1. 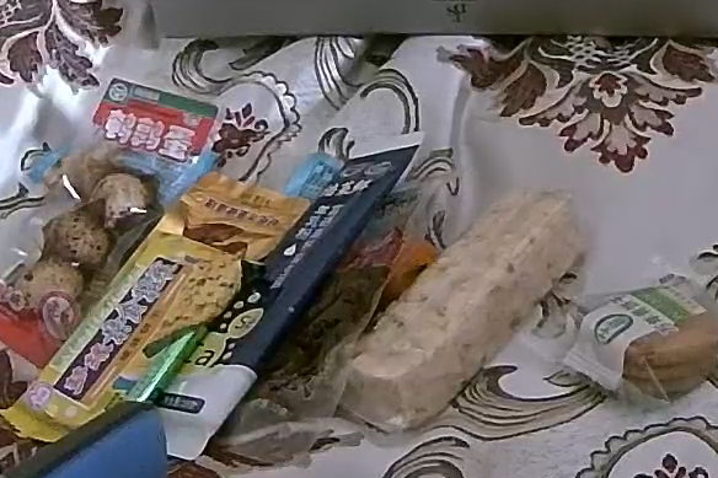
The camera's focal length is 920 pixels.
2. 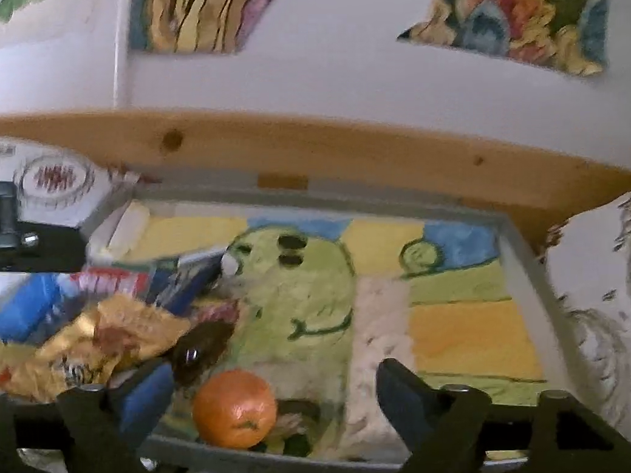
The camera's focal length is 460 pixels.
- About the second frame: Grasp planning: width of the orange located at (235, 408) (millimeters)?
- 38 millimetres.
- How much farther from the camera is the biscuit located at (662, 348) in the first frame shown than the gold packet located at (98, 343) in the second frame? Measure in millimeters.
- 64 millimetres.
